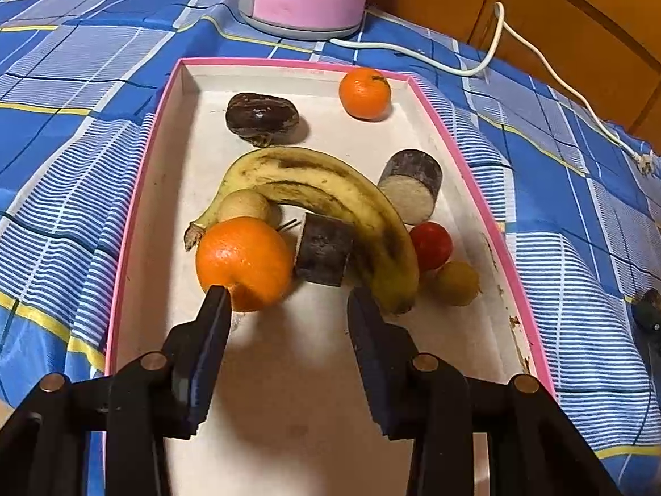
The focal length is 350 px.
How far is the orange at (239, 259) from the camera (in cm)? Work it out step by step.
Physical size ≈ 4.1 cm
Opposite edges: (203, 235), (287, 291)
Size in pixels = √((287 - 203)² + (291 - 235)²) = 101 px
Depth = focal length · physical size / size in pixels = 350 · 4.1 / 101 = 14.2 cm
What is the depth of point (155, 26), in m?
0.33
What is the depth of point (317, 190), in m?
0.18
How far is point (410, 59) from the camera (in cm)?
34.0
